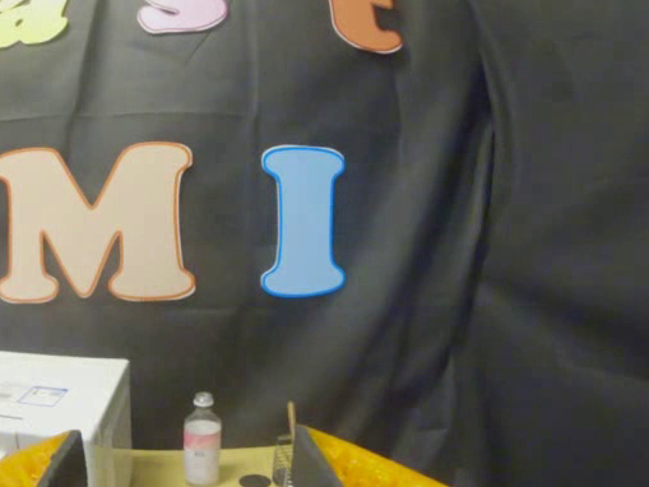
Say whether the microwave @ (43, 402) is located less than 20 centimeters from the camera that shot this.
No
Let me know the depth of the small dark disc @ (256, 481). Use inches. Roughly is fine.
Estimated at 24 inches.
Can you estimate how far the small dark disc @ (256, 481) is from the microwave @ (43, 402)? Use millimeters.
Close to 432 millimeters.
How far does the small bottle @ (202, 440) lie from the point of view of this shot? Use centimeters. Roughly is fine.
I'd say 55 centimeters.
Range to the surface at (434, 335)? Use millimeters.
It's about 837 millimeters away.
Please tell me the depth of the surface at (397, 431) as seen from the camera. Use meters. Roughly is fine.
Maybe 0.84 meters.
